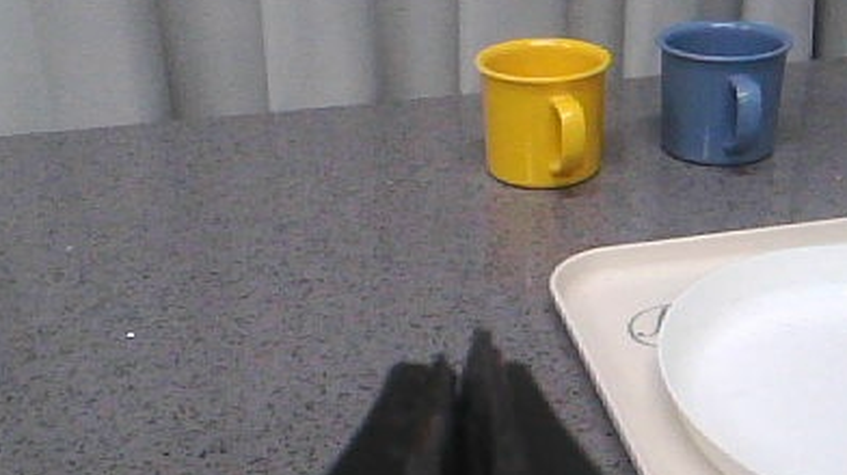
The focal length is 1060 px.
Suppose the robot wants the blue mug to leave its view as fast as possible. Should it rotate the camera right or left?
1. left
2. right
1.
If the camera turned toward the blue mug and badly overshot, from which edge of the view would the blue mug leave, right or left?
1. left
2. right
1.
